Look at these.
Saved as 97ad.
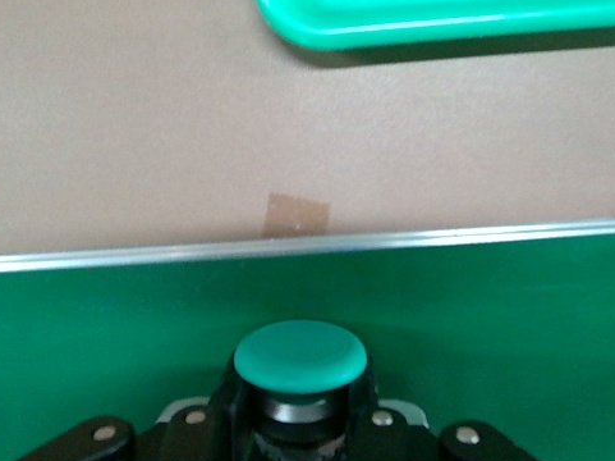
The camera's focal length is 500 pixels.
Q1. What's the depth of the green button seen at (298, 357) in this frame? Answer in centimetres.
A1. 14.4 centimeters.

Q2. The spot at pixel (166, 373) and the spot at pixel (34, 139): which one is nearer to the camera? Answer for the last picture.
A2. The spot at pixel (166, 373).

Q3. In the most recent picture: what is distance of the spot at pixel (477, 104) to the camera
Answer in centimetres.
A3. 21.7 centimeters.

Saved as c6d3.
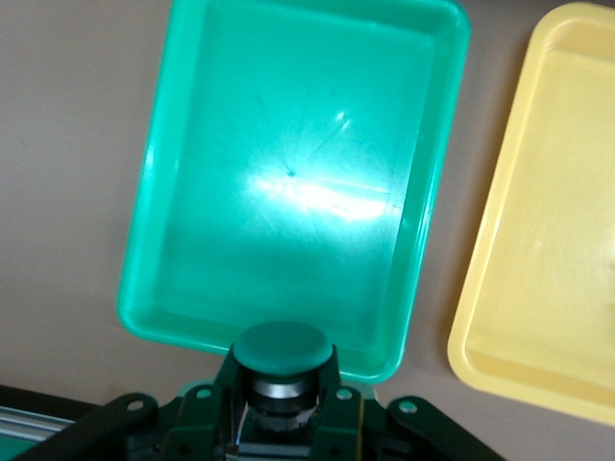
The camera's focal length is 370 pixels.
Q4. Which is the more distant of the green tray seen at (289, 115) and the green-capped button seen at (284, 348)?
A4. The green tray.

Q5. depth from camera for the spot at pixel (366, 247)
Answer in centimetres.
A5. 33.9 centimeters.

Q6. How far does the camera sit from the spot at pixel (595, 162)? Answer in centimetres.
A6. 33.3 centimeters.

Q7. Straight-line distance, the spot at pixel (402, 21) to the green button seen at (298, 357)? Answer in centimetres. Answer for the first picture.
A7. 13.6 centimeters.

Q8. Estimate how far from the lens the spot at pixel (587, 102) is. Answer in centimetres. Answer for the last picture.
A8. 33.1 centimeters.

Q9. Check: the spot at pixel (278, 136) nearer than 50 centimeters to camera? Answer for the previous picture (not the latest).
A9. Yes.

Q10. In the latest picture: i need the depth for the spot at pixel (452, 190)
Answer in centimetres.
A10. 33.6 centimeters.

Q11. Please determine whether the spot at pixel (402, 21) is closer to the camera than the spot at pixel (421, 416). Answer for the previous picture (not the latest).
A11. No.

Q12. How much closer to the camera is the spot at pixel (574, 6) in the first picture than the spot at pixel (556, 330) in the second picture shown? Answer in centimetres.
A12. 15.2 centimeters.

